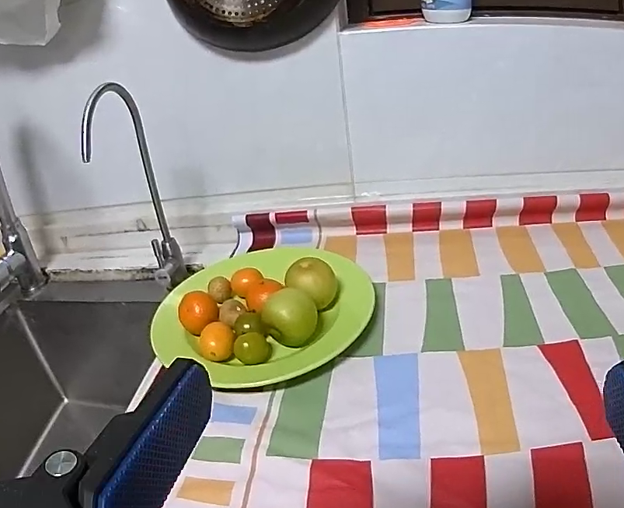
Prompt: What distance is the green plate at (263,321) from the camera at, in millimetres? Answer in JSON.
Response: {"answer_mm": 422}

Prompt: I'm wondering how far the green plate at (263,321) is from the spot at pixel (622,286). (in millimetres) Answer in JSON.
Response: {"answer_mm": 353}

Prompt: 730 millimetres: is the spot at pixel (622,286) farther than that from the camera? Answer in JSON.
Response: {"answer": false}

Prompt: What depth would a depth sensor at the camera report for the spot at pixel (521,331), in millimetres? Answer in JSON.
Response: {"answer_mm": 385}

Prompt: How far away from the viewer does the spot at pixel (246,23) sit, in millimetres? Answer in JSON.
Response: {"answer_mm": 478}

